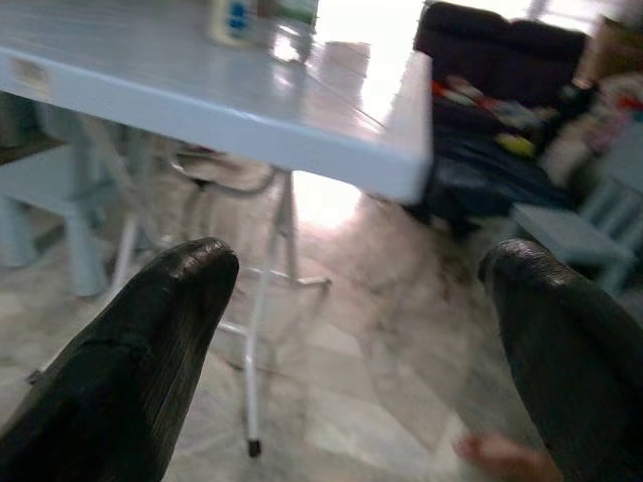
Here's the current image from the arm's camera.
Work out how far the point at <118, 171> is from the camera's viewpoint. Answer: 0.840 metres
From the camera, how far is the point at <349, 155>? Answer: 0.354 metres
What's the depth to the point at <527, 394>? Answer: 0.087 metres
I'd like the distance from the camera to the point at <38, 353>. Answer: 0.906 metres
